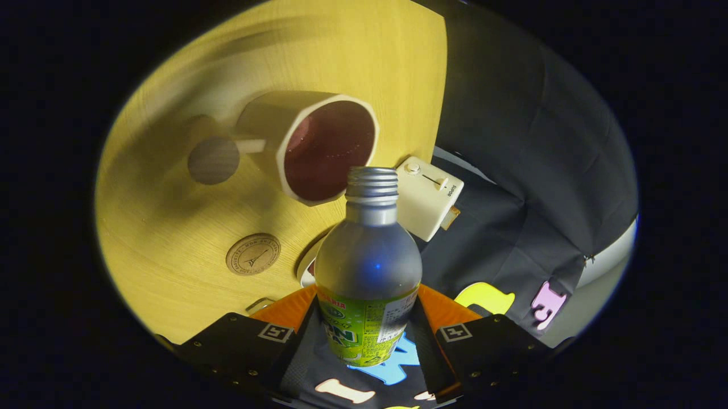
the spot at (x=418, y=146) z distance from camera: 16.8 inches.
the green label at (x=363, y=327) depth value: 3.5 inches.
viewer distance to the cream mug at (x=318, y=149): 5.7 inches.
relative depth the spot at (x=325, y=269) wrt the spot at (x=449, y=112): -20.0 inches.
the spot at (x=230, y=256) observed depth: 6.8 inches.
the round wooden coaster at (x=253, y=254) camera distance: 8.1 inches.
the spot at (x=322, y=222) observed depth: 12.0 inches.
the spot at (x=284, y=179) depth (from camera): 3.3 inches.
